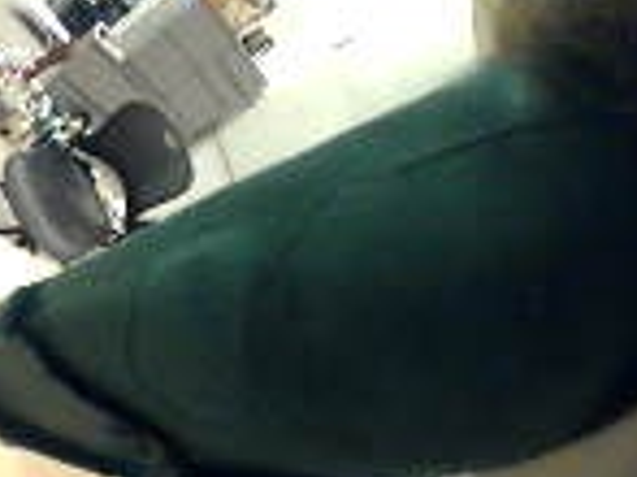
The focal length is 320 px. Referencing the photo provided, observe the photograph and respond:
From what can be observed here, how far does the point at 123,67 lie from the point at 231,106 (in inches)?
32.37

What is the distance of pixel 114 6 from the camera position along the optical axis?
2.655 m

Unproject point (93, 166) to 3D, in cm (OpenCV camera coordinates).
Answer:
(-154.1, -55.3, 192.1)

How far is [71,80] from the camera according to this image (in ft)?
4.986

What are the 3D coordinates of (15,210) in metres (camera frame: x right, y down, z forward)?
(-0.897, -0.097, 0.691)

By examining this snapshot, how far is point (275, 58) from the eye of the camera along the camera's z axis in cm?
248.0

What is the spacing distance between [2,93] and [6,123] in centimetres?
18.3

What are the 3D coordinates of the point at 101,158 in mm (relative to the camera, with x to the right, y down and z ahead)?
(-812, -339, 1070)

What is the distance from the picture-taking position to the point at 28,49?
5.599 ft

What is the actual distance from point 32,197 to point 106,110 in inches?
54.02

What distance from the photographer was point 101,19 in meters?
2.685

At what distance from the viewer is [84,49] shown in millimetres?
1451

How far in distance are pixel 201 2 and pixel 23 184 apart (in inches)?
62.79

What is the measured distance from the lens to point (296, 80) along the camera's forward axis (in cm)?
227.5

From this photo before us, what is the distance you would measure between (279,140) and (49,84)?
5.078 ft

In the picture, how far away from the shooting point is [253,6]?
1901 mm

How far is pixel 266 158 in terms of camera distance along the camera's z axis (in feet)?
6.594
